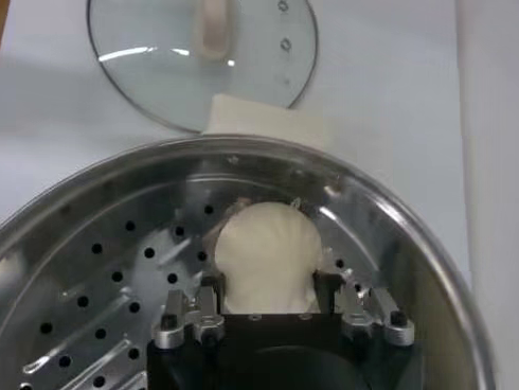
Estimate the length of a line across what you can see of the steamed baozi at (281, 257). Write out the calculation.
Real size ~ 7.6 cm
Endpoints: (214, 257), (324, 257)
Apparent size = 324 - 214 = 110 px
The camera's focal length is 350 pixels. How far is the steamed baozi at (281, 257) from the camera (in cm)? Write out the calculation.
Distance = focal length * real size / apparent size = 350 * 7.6 / 110 = 24.2 cm
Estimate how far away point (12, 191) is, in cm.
35.8
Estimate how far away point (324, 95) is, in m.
0.455
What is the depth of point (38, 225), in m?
0.170
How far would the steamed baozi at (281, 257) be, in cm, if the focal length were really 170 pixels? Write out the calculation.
Distance = focal length * real size / apparent size = 170 * 7.6 / 110 = 11.7 cm
